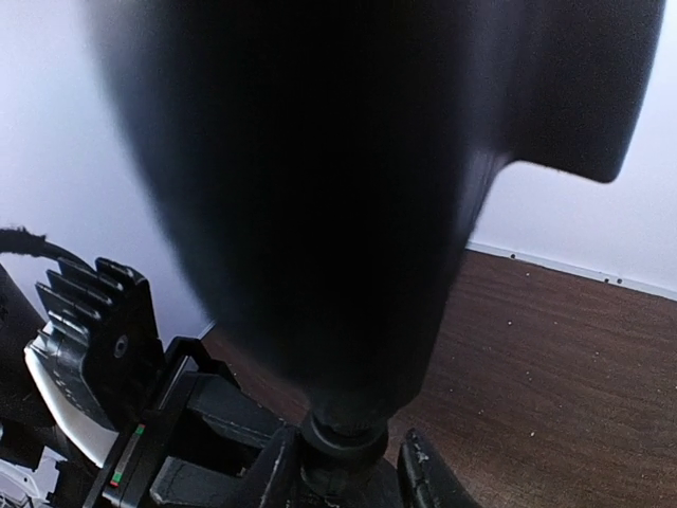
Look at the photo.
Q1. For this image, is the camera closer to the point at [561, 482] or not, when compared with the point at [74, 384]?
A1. no

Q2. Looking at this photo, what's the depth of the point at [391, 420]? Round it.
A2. 44 centimeters

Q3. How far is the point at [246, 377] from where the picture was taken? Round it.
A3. 56 centimeters

